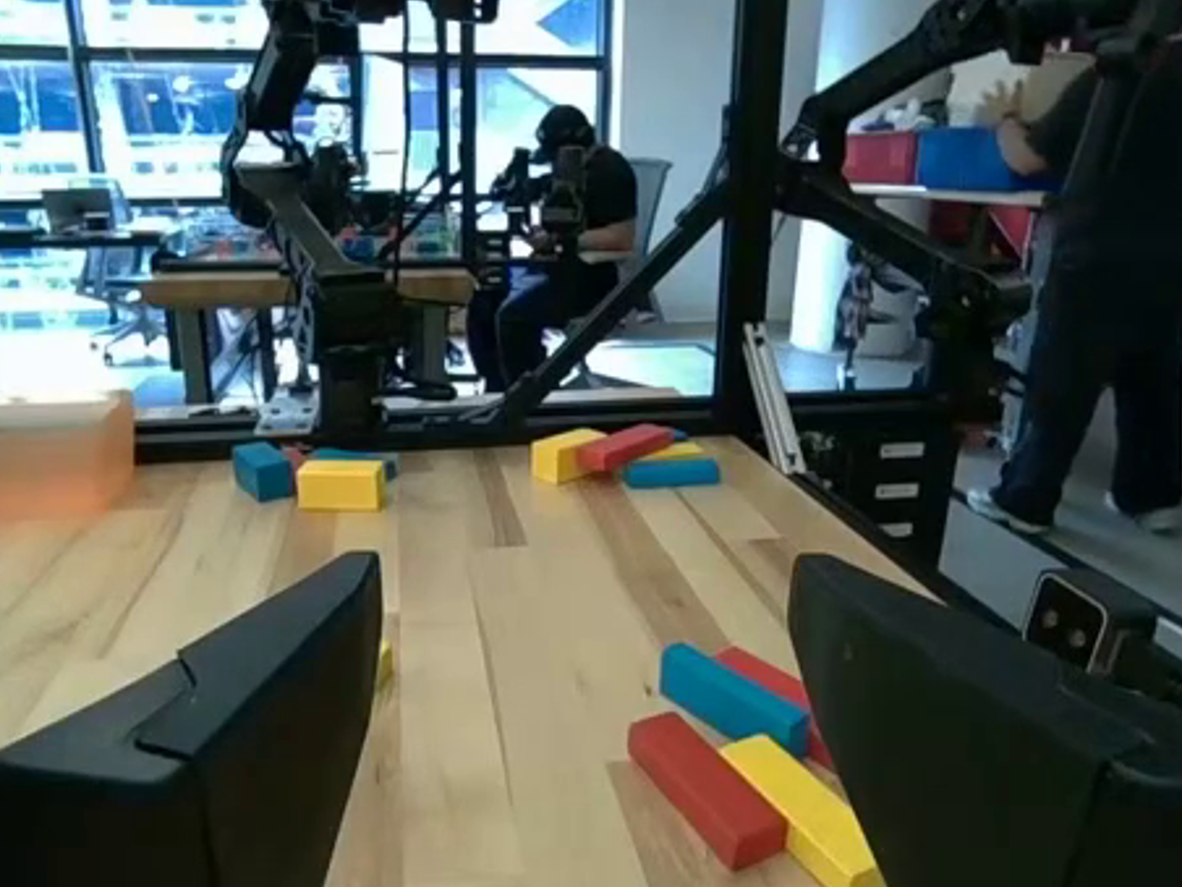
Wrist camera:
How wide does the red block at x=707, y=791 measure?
2.6 centimetres
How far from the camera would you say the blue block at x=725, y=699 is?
37.7 centimetres
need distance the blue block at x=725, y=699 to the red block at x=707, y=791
6.0 centimetres
